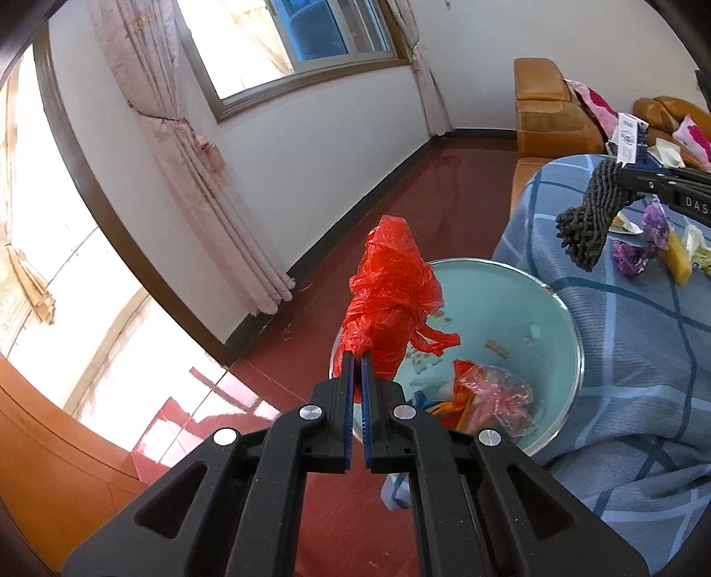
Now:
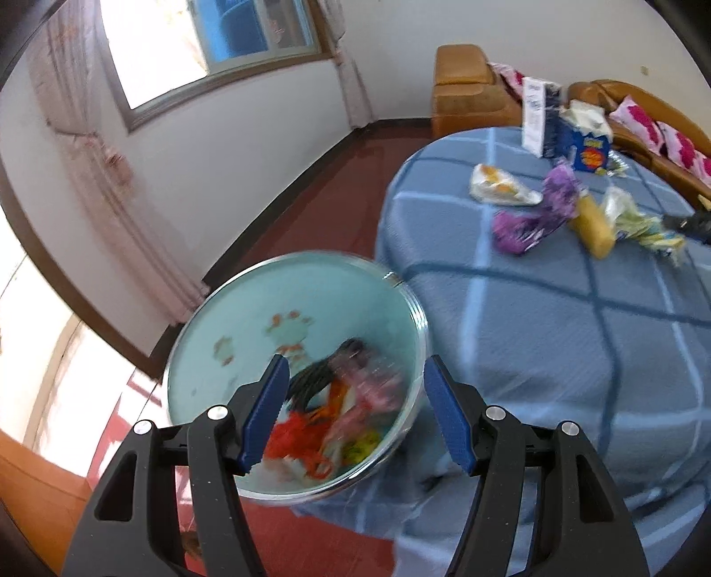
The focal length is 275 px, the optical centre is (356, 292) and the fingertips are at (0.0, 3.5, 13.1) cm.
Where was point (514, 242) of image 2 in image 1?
[630, 266]
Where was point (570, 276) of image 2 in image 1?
[663, 297]
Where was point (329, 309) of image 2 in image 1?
[473, 311]
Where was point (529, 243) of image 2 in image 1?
[638, 268]
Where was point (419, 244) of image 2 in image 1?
[563, 262]
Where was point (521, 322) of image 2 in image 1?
[638, 329]
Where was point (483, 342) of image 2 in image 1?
[617, 342]
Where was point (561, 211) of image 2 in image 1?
[658, 243]
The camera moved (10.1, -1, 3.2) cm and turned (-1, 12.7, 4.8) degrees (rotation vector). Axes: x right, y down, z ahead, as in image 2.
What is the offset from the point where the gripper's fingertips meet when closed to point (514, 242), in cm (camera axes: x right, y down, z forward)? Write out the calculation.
Match in image 1: (630, 266)
Lens distortion: too large to triangulate
Estimated depth ≈ 18.8 cm
Right of the camera ≈ 12.5 cm
Down from the camera ≈ -3.9 cm
From the fingertips = (right, down, depth) − fingertips = (12.5, -3.9, 18.8) − (0.0, 3.5, 13.1) = (12.5, -7.4, 5.7) cm
Between the fingers? no
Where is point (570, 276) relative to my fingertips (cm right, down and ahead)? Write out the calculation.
Match in image 1: (663, 297)
Lens distortion: too large to triangulate
Estimated depth ≈ 17.6 cm
Right of the camera ≈ 17.7 cm
Down from the camera ≈ -1.3 cm
From the fingertips = (right, down, depth) − fingertips = (17.7, -1.3, 17.6) − (0.0, 3.5, 13.1) = (17.7, -4.8, 4.5) cm
Between the fingers? no
